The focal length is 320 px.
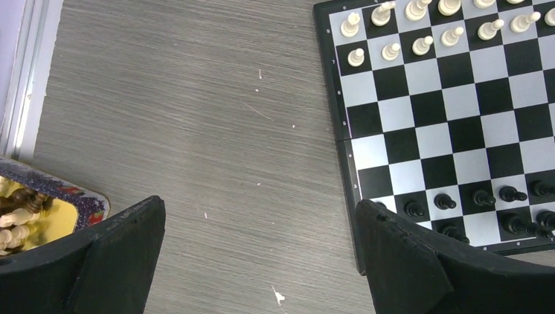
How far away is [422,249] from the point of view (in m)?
0.09

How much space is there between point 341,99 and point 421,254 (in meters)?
0.26

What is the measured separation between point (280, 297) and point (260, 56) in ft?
0.87

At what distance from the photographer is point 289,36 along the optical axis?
34.8 centimetres

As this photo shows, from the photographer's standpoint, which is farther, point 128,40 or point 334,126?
point 128,40

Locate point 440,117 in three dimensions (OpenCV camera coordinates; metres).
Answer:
(0.162, -0.039, 0.325)

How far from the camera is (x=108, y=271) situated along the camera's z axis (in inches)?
3.65

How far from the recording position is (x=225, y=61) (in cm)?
35.2

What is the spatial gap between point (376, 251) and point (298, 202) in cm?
22.8

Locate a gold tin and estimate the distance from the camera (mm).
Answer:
(76,194), 331 mm

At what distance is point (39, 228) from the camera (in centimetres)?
37.0

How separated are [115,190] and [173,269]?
0.11 metres

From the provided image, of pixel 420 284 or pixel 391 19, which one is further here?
pixel 391 19

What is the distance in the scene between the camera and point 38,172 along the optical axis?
1.159 ft

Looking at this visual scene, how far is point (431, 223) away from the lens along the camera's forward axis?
32.6 cm

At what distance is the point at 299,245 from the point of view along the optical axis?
35.0 cm

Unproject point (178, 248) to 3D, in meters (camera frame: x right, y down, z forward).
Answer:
(-0.113, 0.104, 0.357)

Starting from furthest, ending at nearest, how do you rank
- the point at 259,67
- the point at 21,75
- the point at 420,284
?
the point at 21,75 → the point at 259,67 → the point at 420,284
